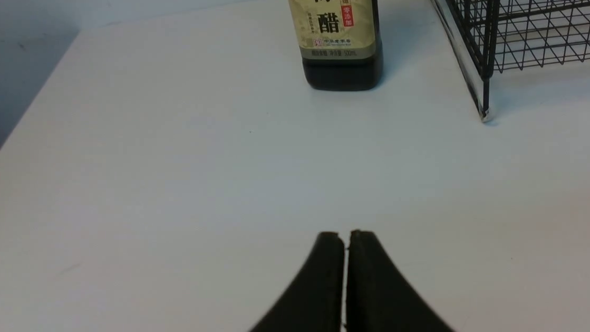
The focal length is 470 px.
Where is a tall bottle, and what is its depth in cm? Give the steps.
Pixel: (339, 32)
Edge pixels: (293, 23), (378, 15)
Size in pixels = sqrt((378 - 293)^2 + (23 - 15)^2) = 85 px
True size: about 6.1 cm
Depth = focal length * true size / size in pixels = 470 * 6.1 / 85 = 33.7 cm
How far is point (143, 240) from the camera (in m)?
0.303
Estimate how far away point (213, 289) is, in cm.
26.9
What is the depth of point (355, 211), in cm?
29.4
